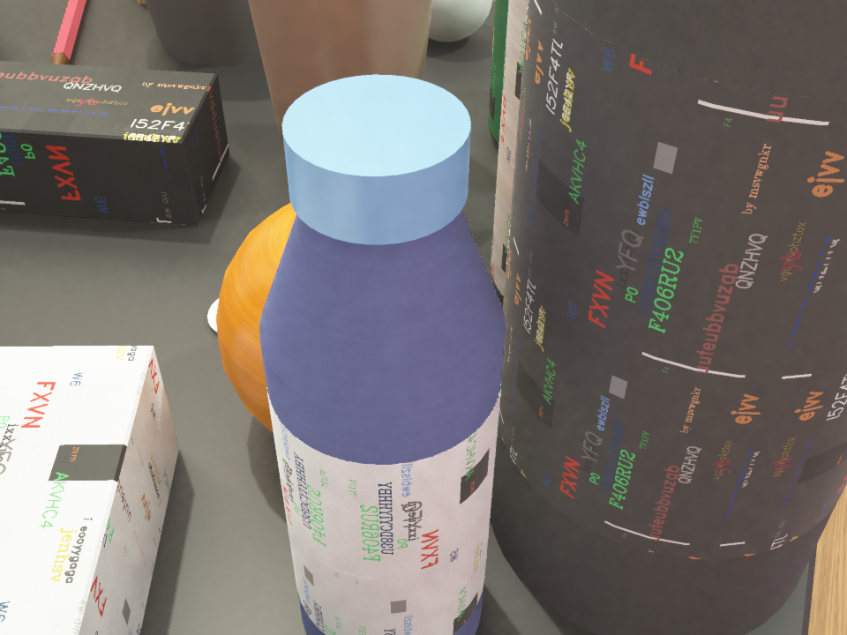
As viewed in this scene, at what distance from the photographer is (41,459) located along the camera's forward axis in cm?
23.2

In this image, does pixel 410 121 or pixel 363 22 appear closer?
pixel 410 121

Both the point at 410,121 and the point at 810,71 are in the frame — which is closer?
the point at 810,71

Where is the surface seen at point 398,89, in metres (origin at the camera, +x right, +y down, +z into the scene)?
(-0.004, -0.038, 0.165)

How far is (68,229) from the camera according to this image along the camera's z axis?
367 millimetres

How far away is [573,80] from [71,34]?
0.37m

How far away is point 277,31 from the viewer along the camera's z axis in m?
0.33

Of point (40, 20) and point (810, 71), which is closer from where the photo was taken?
point (810, 71)

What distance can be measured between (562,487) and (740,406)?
52 millimetres

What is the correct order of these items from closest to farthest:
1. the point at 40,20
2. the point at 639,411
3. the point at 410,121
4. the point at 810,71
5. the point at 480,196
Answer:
the point at 810,71 → the point at 410,121 → the point at 639,411 → the point at 480,196 → the point at 40,20

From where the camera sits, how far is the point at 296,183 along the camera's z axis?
155 mm

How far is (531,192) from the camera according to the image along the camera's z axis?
18.8cm

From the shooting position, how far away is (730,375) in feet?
0.58

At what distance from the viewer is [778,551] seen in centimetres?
22.2

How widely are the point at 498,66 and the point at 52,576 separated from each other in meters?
0.25

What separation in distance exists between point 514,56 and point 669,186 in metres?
0.13

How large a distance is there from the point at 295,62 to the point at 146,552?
0.17m

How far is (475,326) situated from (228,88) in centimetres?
30.4

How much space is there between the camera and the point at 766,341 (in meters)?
0.17

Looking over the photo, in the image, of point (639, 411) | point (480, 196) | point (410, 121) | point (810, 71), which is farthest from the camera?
point (480, 196)

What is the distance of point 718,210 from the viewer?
0.16m

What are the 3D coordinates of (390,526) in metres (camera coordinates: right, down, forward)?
(-0.006, 0.041, 0.192)

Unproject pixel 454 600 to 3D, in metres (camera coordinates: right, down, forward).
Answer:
(0.007, 0.063, 0.221)
